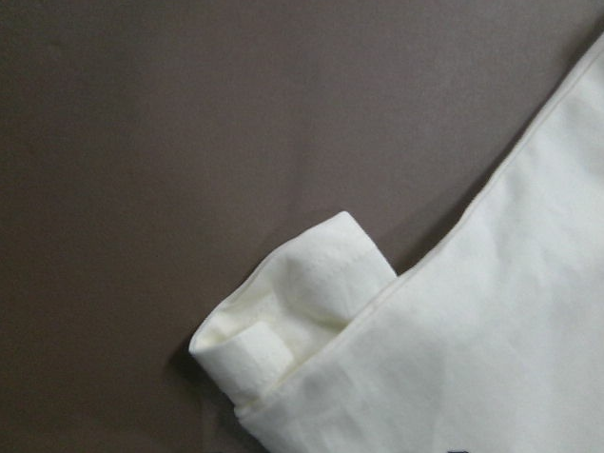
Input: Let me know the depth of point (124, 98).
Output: 6.2 inches
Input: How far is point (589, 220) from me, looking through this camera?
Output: 7.3 inches
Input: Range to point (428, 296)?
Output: 6.4 inches
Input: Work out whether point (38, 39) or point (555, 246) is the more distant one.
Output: point (555, 246)
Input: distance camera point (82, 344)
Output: 5.9 inches
